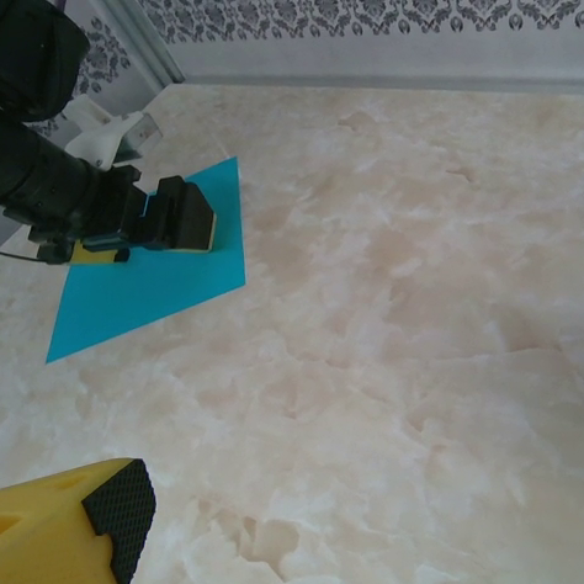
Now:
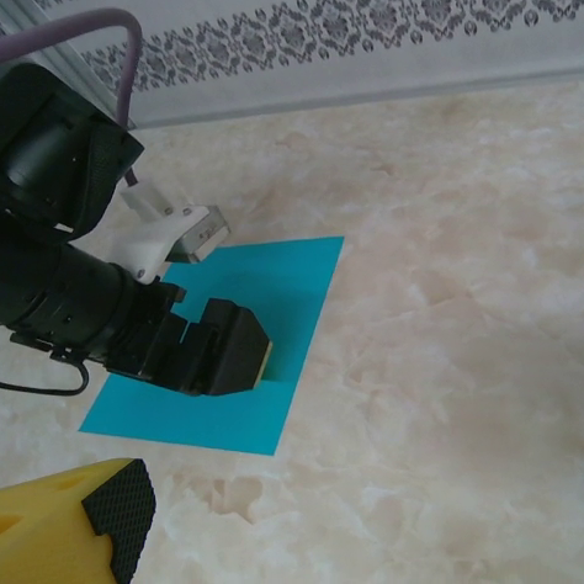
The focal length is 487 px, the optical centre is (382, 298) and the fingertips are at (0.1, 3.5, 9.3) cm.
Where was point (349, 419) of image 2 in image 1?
[405, 475]
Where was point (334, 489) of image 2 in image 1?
[383, 559]
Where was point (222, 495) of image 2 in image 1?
[252, 538]
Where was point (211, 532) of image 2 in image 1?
[235, 580]
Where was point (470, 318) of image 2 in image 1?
[557, 376]
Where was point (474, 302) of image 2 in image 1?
[564, 357]
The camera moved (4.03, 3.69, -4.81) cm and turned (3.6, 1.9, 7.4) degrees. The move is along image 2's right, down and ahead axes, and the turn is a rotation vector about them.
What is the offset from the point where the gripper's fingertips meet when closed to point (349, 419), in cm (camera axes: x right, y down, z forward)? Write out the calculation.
Same point in image 1: (405, 475)
Lens distortion: small
With the camera's turn undone = (405, 475) rotated by (-3.6, -1.9, -7.4) degrees = (414, 507)
Disparity in y = 507 − 419 = 88 px
Pixels from centre = 507 − 298 = 209 px
Depth = (focal length × move down − pixels from centre × move ahead) ÷ disparity = (487 × 3.69 − 209 × (-4.81)) ÷ 88 = (1797.03 − (-1005.29)) ÷ 88 = 2802.32 ÷ 88 = 31.8 cm
Right of the camera = (x − centre x) × depth ÷ focal length = (349 − 382) × 31.8 ÷ 487 = -2.2 cm
Down from the camera = (y − centre y) × depth ÷ focal length = (419 − 298) × 31.8 ÷ 487 = 7.9 cm
Offset = (right, down, depth) − fingertips = (-2.2, 7.9, 31.8) − (0.1, 3.5, 9.3) = (-2.3, 4.4, 22.5) cm
Would the fingertips close on that exact spot? no
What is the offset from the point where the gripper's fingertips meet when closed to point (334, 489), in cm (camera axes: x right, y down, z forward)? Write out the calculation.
Same point in image 1: (383, 559)
Lens distortion: small
With the camera's turn undone = (383, 559) rotated by (-3.6, -1.9, -7.4) degrees = (403, 598)
Disparity in y = 598 − 489 = 109 px
Pixels from centre = 598 − 298 = 300 px
Depth = (focal length × move down − pixels from centre × move ahead) ÷ disparity = (487 × 3.69 − 300 × (-4.81)) ÷ 109 = (1797.03 − (-1443)) ÷ 109 = 3240.03 ÷ 109 = 29.7 cm
Right of the camera = (x − centre x) × depth ÷ focal length = (334 − 382) × 29.7 ÷ 487 = -2.9 cm
Down from the camera = (y − centre y) × depth ÷ focal length = (489 − 298) × 29.7 ÷ 487 = 11.6 cm
Offset = (right, down, depth) − fingertips = (-2.9, 11.6, 29.7) − (0.1, 3.5, 9.3) = (-3.0, 8.1, 20.4) cm
Would the fingertips close on that exact spot? no
